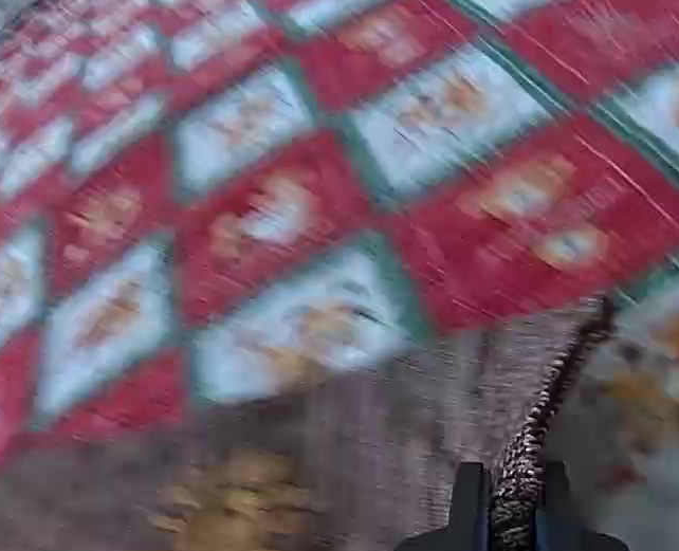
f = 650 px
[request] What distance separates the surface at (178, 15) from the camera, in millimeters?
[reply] 587 millimeters.
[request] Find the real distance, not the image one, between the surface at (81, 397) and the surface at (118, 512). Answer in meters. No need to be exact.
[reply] 0.06 meters.
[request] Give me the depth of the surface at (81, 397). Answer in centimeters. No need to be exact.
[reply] 27 centimeters.
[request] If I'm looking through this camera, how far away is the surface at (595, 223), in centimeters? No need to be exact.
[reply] 20 centimeters.
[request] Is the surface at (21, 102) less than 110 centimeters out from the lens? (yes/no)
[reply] Yes.
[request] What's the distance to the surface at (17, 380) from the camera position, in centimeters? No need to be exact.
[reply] 31 centimeters.
